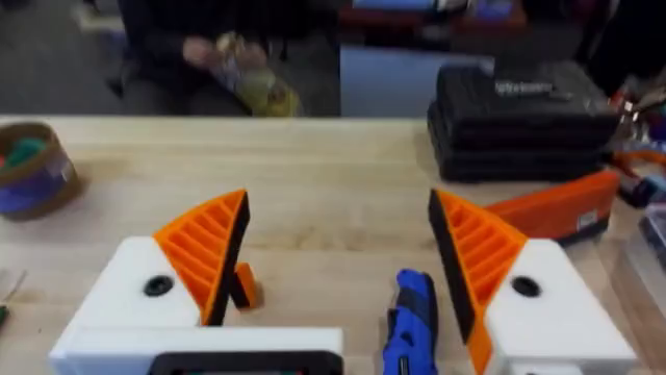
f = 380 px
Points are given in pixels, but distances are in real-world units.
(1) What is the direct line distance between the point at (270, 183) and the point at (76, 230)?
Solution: ~11.4 in
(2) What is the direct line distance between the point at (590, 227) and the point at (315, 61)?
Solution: ~113.2 in
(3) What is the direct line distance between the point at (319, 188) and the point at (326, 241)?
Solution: ~4.2 in
